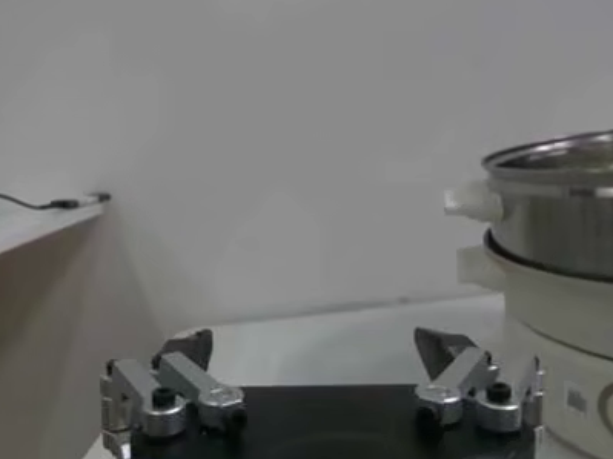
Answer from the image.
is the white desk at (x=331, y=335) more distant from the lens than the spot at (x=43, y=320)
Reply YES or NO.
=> NO
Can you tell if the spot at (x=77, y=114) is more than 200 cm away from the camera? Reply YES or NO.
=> NO
